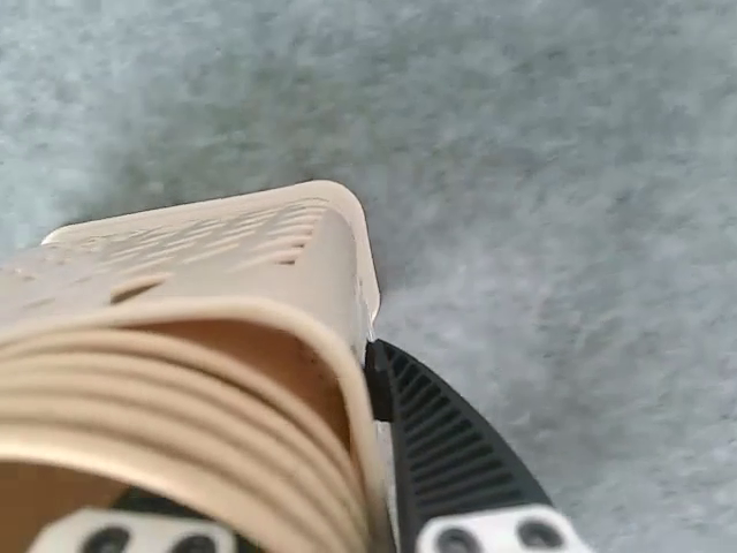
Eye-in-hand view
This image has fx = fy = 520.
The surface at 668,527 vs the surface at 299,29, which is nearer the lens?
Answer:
the surface at 299,29
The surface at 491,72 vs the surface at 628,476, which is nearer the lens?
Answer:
the surface at 491,72
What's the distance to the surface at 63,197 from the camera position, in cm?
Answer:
approximately 22.7 cm
